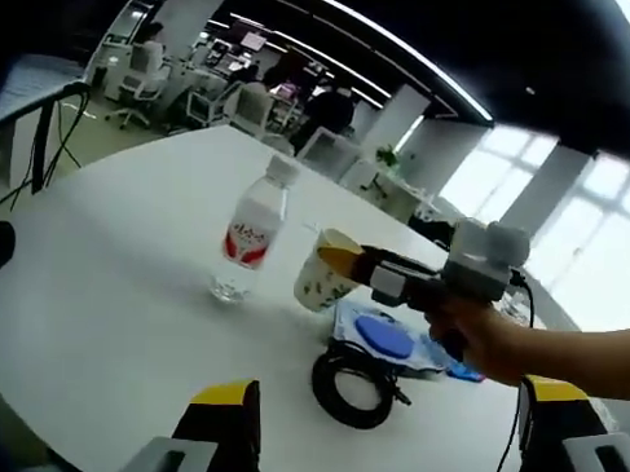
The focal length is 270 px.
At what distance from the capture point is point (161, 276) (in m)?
0.29

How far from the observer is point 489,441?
10.66 inches

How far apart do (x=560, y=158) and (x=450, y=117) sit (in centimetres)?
359.3

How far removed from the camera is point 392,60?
4.32 m

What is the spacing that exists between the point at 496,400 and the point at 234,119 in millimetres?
2805

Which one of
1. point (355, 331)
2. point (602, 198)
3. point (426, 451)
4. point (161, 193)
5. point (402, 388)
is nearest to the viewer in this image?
point (426, 451)

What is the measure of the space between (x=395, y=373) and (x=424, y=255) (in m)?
0.77

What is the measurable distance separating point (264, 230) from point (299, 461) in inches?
8.69

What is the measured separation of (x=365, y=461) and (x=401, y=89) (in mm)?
6253

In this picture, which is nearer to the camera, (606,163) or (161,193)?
(161,193)

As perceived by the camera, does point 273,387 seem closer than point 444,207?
Yes

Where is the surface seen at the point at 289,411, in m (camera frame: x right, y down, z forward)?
(-0.034, 0.166, 0.226)

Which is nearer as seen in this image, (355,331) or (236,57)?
(355,331)

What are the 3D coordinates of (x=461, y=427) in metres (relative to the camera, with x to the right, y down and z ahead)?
(0.200, 0.282, 0.286)

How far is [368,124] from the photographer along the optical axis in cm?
584.2

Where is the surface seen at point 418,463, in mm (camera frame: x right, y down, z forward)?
(100, 255, 212)

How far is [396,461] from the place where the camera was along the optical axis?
210mm

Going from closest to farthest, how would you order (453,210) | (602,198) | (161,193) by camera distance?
(161,193) → (602,198) → (453,210)

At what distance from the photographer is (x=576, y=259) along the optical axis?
1.71 m

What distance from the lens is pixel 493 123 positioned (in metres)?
3.90

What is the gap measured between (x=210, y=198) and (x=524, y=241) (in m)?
0.51

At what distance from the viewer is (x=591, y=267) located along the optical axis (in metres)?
1.52

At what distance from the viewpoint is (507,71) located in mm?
2519
